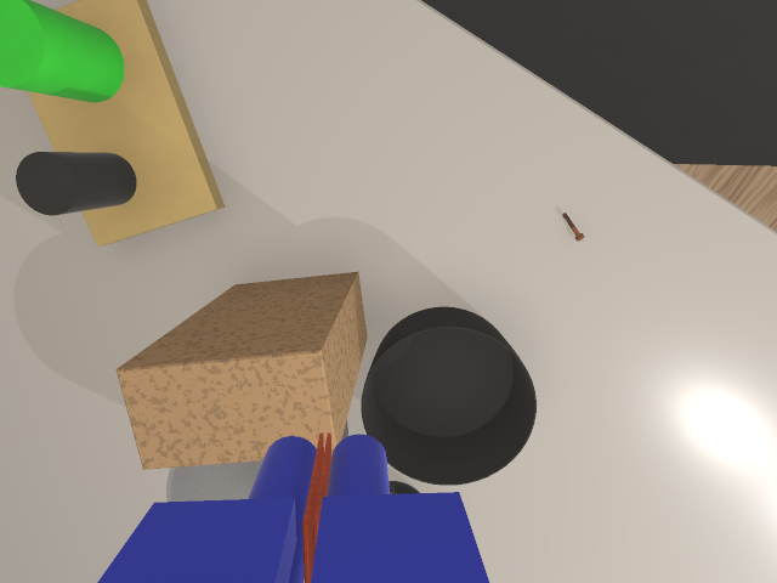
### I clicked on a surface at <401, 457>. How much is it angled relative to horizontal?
87 deg

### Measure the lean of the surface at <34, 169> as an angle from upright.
90 deg

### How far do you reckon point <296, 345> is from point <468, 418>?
199 millimetres

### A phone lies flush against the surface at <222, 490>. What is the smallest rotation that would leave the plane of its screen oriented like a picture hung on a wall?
8 deg

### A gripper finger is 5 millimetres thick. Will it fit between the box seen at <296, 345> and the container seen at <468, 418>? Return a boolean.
True

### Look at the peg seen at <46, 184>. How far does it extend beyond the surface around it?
60 millimetres

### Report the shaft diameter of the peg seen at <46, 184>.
34 millimetres

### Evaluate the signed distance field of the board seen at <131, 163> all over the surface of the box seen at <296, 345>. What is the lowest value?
53 millimetres

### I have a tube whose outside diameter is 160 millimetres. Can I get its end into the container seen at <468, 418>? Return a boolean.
False

